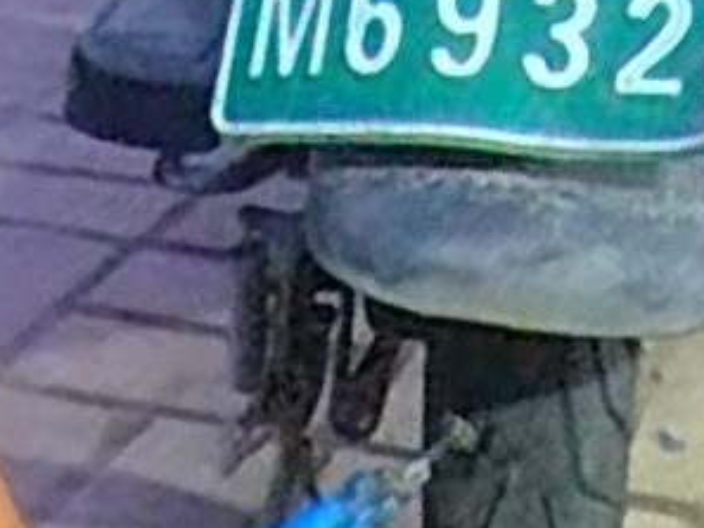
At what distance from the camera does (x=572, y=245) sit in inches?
17.41

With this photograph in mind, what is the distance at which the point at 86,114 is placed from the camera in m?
0.687

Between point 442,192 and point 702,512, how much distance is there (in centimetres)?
48.8

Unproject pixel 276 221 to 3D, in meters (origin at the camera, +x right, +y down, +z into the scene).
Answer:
(-0.028, -0.016, 0.673)

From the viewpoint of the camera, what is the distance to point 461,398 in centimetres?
53.4

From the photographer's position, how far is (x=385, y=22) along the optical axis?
46.7 centimetres

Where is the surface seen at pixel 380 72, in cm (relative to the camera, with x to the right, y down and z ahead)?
(0.7, -5.0, 46.5)

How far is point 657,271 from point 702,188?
0.036 m

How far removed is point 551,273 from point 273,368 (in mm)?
269

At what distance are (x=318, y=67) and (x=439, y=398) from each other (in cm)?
11.9

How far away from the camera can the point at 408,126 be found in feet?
1.514

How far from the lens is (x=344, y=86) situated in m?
0.470

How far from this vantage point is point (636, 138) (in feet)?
1.426

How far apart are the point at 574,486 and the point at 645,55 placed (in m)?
0.147

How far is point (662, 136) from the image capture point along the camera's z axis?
1.425ft

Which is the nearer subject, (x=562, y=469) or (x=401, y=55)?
(x=401, y=55)

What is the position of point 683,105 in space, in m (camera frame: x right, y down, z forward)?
(0.082, -0.039, 0.440)

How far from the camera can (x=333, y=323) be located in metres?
0.685

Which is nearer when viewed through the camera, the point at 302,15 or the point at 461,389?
the point at 302,15

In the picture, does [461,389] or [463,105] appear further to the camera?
[461,389]
